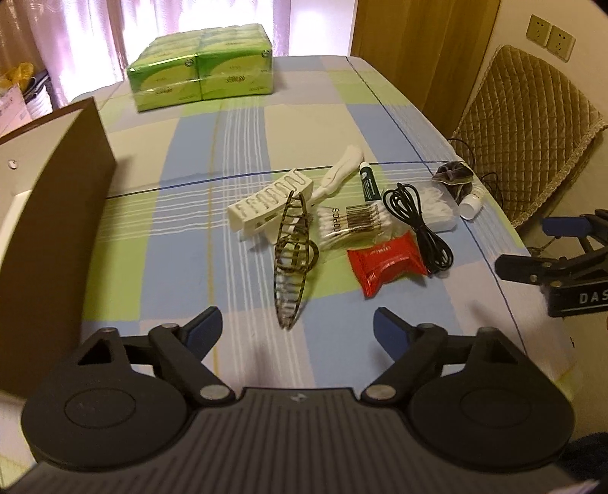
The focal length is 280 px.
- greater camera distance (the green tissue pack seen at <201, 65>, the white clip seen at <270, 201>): The green tissue pack.
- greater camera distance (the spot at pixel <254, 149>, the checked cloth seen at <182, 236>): The spot at pixel <254, 149>.
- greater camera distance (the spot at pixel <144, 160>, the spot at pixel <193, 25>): The spot at pixel <193, 25>.
